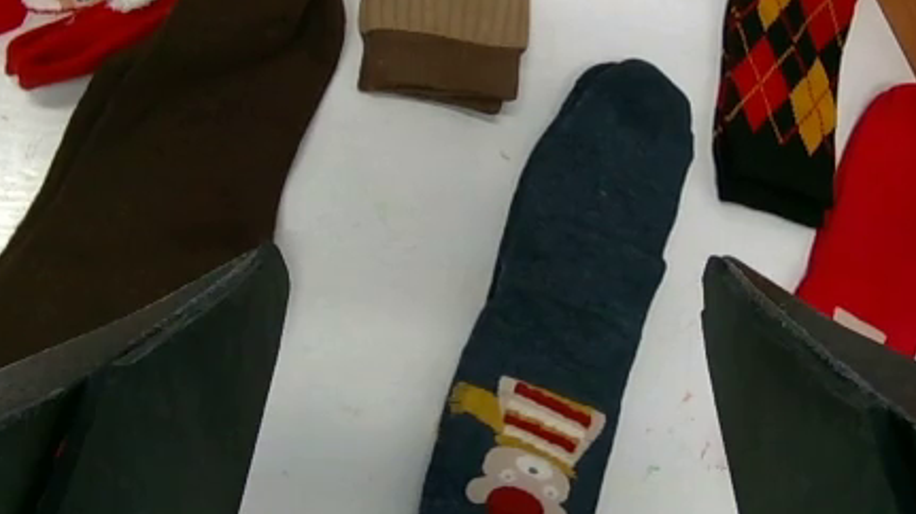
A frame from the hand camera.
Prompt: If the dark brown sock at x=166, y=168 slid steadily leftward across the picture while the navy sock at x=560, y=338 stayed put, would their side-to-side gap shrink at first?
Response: No.

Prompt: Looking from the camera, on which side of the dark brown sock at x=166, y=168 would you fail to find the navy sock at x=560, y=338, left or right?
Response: Left.

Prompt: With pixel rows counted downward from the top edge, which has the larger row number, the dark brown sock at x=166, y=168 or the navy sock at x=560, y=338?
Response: The navy sock.

